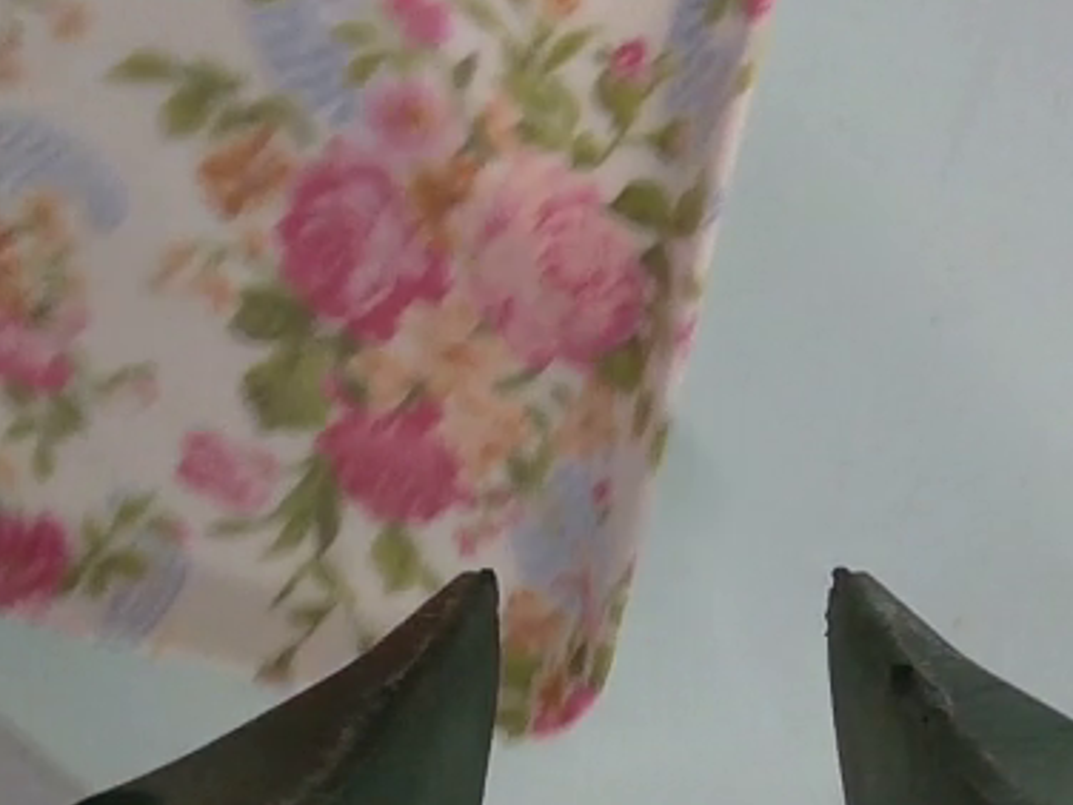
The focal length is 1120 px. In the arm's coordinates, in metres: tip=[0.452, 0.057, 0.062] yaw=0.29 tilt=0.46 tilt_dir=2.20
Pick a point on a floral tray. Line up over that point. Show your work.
Floral tray: pixel (246, 138)
Going straight down, the gripper lands at: (717, 432)
Error right in the image ≈ -0.079 m
Error up in the image ≈ 0.051 m
Image right, in the arm's axes = (cos(yaw), sin(yaw)) = (cos(0.29), sin(0.29)) = (0.958, 0.286)
Image up, in the arm's axes = (-sin(yaw), cos(yaw)) = (-0.286, 0.958)
Move = error right × image right + error up × image up = -0.079 × (0.958, 0.286) + 0.051 × (-0.286, 0.958) = (-0.090, 0.026) m
New position = tip + move = (0.452, 0.057) + (-0.090, 0.026) = (0.362, 0.083) m
Distance to move = √((-0.090)² + 0.026²) = 0.094 m
Lined up already (within 0.02 m)? 0.094 ≥ 0.02, so no
